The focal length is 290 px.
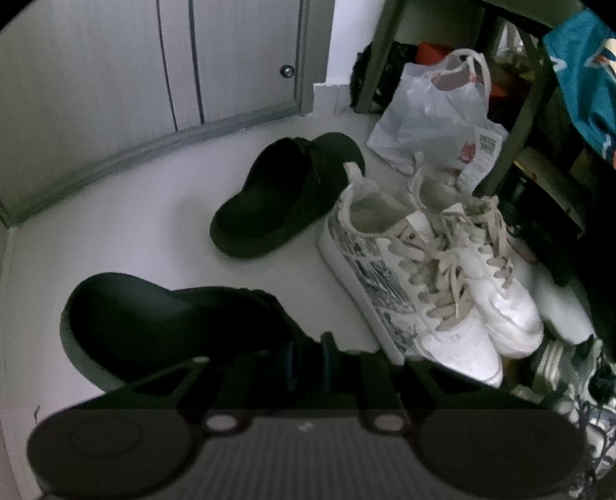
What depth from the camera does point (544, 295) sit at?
0.36m

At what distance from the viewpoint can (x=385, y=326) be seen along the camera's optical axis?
281mm

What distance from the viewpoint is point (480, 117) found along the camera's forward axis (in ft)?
1.15

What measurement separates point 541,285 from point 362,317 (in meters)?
0.35

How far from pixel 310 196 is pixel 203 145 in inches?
12.11

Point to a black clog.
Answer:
[153, 327]

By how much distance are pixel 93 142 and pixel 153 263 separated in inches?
12.53

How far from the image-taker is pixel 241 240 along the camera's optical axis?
330 mm

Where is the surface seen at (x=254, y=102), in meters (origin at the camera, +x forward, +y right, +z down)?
(0.523, -0.107, -0.357)

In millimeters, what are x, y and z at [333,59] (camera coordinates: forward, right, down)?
(506, 63, -471)

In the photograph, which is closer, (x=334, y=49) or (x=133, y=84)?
(x=133, y=84)

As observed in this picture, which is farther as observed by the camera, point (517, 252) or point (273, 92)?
point (273, 92)

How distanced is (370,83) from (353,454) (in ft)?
2.35

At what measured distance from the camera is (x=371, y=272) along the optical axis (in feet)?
0.91

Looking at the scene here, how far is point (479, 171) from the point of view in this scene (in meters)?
0.42

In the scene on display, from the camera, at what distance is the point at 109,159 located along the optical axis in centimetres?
43.8

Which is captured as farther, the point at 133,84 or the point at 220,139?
the point at 220,139

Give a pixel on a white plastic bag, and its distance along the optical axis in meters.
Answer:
(439, 119), 0.384 meters

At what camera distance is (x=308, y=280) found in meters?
0.34
